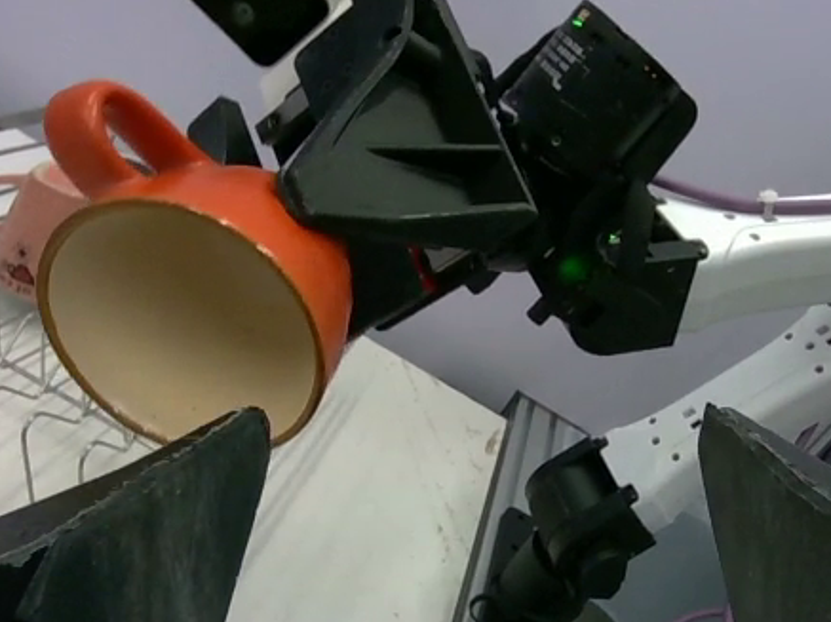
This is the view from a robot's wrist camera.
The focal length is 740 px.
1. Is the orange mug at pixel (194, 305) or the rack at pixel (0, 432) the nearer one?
orange mug
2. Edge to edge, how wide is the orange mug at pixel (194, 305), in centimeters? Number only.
6.0
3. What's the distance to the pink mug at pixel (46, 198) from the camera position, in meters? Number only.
0.496
